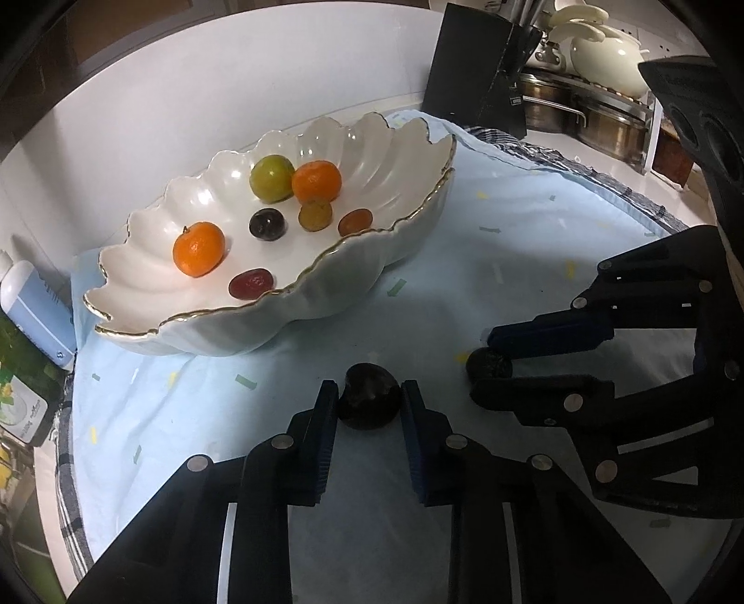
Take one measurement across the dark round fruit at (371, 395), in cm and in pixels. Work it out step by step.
Real span ≈ 2.8 cm
Edges: (362, 430), (380, 366)
Span in the image = sqrt((380 - 362)^2 + (430 - 366)^2) = 66 px
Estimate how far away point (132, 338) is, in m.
0.094
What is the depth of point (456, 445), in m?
0.076
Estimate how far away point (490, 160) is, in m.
0.284
